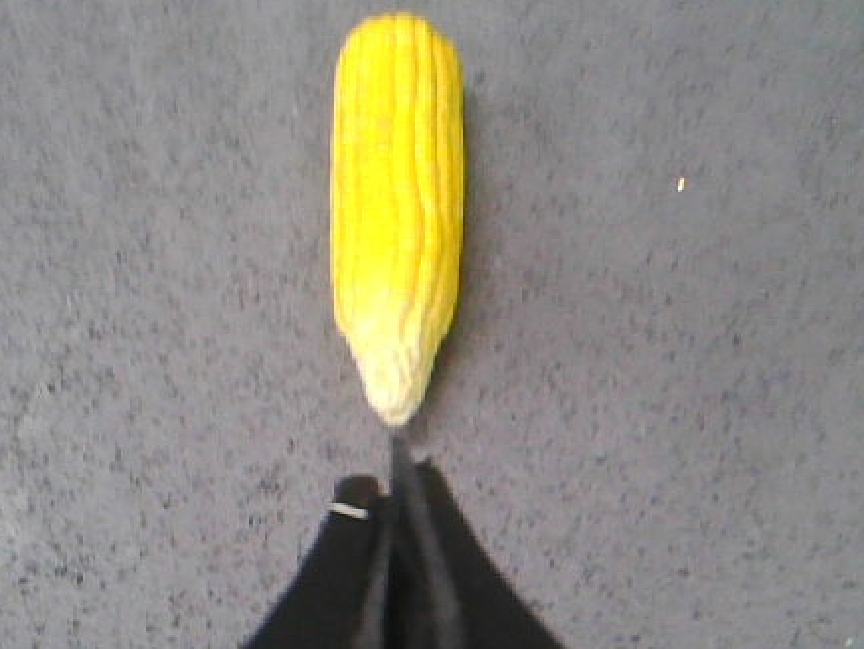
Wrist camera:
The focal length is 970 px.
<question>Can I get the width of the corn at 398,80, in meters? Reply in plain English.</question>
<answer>The corn at 398,80 has a width of 0.044 meters.</answer>
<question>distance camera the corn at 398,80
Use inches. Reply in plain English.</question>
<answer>Along the camera's viewing axis, the corn at 398,80 is 14.2 inches out.</answer>
